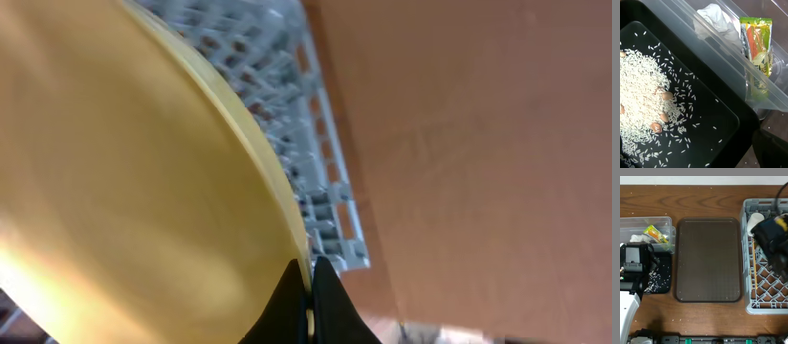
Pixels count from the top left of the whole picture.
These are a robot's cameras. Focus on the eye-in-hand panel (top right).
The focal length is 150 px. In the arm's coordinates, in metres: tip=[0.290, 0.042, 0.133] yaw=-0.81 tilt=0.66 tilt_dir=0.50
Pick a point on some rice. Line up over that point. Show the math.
Rice: pixel (633, 102)
Going straight down, the gripper lands at: (666, 122)
Offset right in the picture ≈ -0.051 m
Offset up in the picture ≈ 0.028 m
Picture right, in the arm's axes = (cos(yaw), sin(yaw)) = (cos(-0.81), sin(-0.81)) = (0.689, -0.724)
Picture up, in the arm's axes = (-sin(yaw), cos(yaw)) = (0.724, 0.689)
Move = offset right · picture right + offset up · picture up = -0.051 · (0.689, -0.724) + 0.028 · (0.724, 0.689) = (-0.015, 0.056) m
New position = tip + move = (0.290, 0.042) + (-0.015, 0.056) = (0.275, 0.098) m
Distance to move = √((-0.015)² + 0.056²) = 0.058 m
Lined up to begin with (within 0.02 m)? 0.058 ≥ 0.02, so no
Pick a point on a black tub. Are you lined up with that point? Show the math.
Black tub: pixel (725, 123)
Going straight down, the gripper lands at: (666, 122)
Offset right in the picture ≈ 0.094 m
Offset up in the picture ≈ -0.003 m
Picture right, in the arm's axes = (cos(yaw), sin(yaw)) = (cos(-0.81), sin(-0.81)) = (0.689, -0.724)
Picture up, in the arm's axes = (-sin(yaw), cos(yaw)) = (0.724, 0.689)
Move = offset right · picture right + offset up · picture up = 0.094 · (0.689, -0.724) + (-0.003) · (0.724, 0.689) = (0.063, -0.070) m
New position = tip + move = (0.290, 0.042) + (0.063, -0.070) = (0.353, -0.028) m
Distance to move = √(0.063² + (-0.070)²) = 0.094 m
Lined up (within 0.02 m)? 0.094 ≥ 0.02, so no
